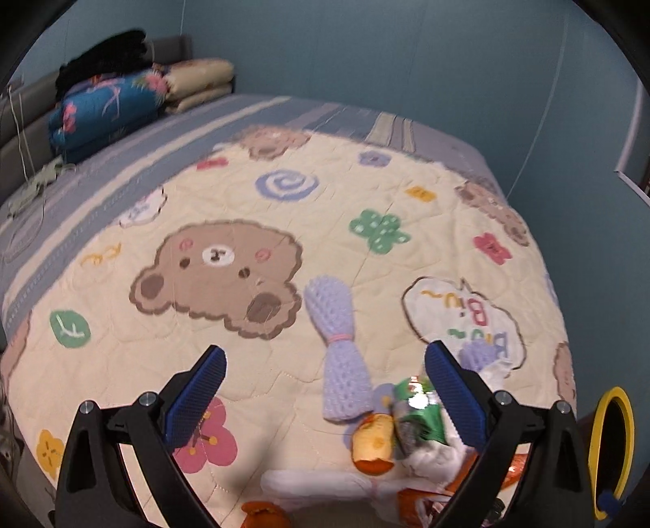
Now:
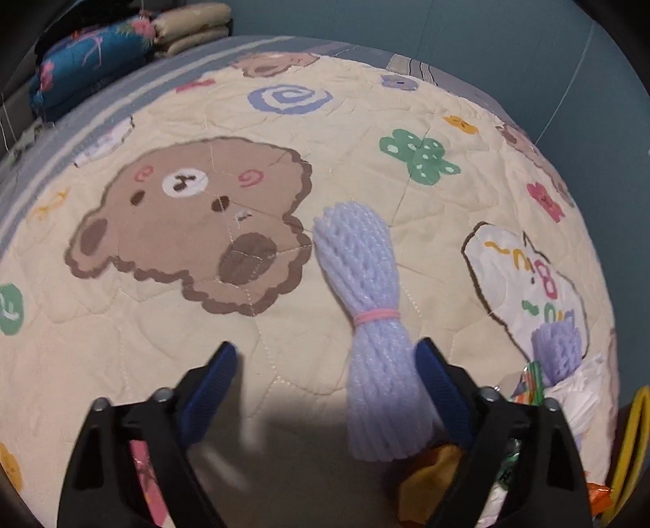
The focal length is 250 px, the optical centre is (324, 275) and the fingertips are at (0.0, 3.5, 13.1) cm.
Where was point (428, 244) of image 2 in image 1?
[377, 296]
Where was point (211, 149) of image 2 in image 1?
[233, 230]
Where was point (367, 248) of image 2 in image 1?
[333, 302]
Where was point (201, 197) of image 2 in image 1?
[230, 267]
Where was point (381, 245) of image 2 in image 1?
[342, 300]
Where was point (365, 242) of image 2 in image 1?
[332, 299]
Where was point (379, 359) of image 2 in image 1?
[340, 362]
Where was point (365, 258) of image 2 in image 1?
[331, 308]
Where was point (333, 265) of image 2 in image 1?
[315, 312]
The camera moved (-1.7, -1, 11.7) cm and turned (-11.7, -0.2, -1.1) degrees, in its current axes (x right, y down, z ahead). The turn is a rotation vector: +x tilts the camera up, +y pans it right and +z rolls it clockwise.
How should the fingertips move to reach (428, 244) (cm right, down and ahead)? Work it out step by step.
Match in image 1: (377, 296)
Lens distortion: too large to triangulate
Estimated depth ≈ 18.3 cm
Right of the camera ≈ 8.1 cm
Down from the camera ≈ -2.5 cm
From the fingertips = (right, down, depth) − fingertips = (8.1, -2.5, 18.3) − (0.0, 3.5, 13.1) = (8.1, -6.0, 5.2) cm
Between the fingers? no
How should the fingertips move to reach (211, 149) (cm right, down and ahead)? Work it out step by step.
Match in image 1: (233, 230)
Lens distortion: too large to triangulate
Estimated depth ≈ 21.2 cm
Right of the camera ≈ -11.6 cm
Down from the camera ≈ -12.9 cm
From the fingertips = (right, down, depth) − fingertips = (-11.6, -12.9, 21.2) − (0.0, 3.5, 13.1) = (-11.6, -16.4, 8.1) cm
Between the fingers? no
